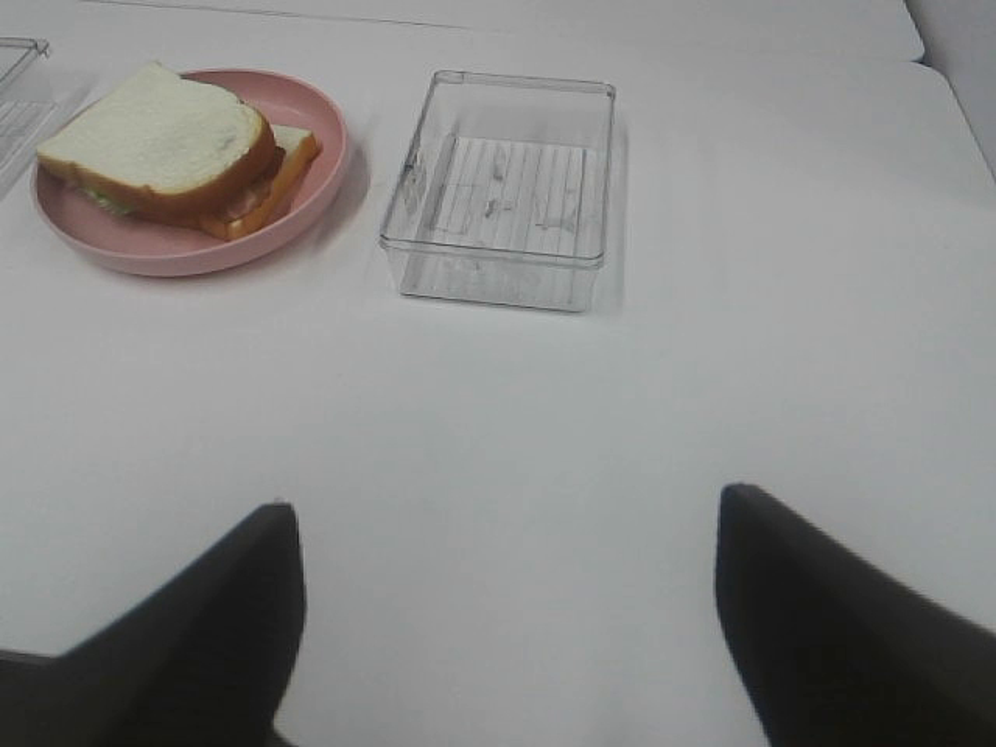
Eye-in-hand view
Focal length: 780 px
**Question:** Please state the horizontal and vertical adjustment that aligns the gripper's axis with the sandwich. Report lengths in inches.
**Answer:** 7.7 inches left, 0.4 inches up

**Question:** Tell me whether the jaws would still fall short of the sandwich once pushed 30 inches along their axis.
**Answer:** No

